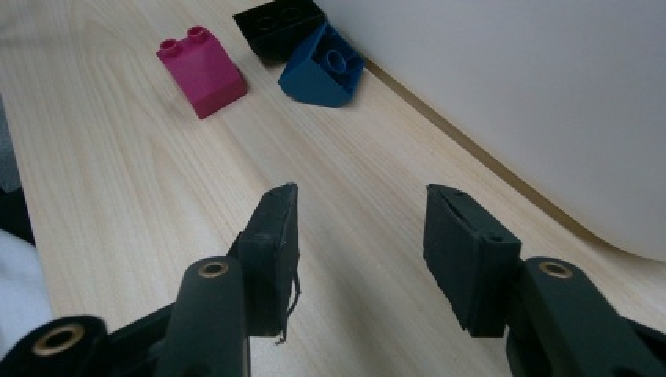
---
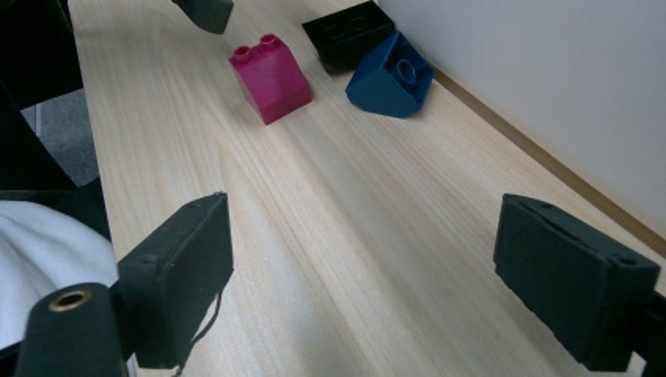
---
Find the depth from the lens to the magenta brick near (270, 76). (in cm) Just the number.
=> 18.7
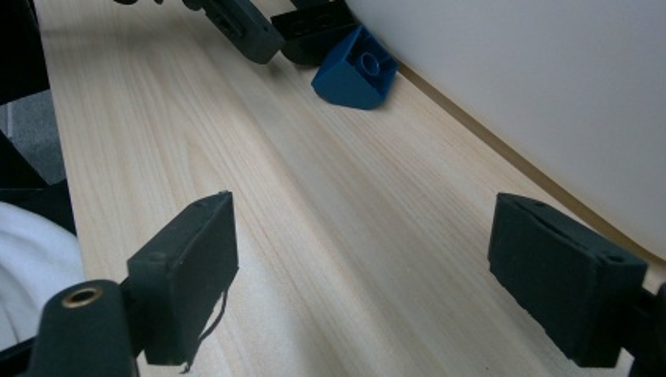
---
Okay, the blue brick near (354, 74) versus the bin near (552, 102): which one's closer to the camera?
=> bin
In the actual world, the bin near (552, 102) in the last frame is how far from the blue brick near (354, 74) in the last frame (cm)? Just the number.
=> 8.9
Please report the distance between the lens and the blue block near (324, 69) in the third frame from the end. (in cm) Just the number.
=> 18.0
